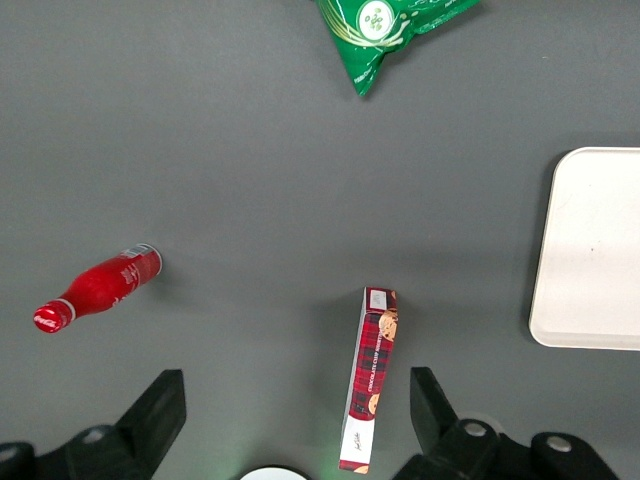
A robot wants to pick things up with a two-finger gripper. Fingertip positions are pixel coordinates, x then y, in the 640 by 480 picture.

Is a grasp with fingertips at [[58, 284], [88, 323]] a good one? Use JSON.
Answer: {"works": true}

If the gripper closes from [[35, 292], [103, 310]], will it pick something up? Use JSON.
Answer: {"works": true}

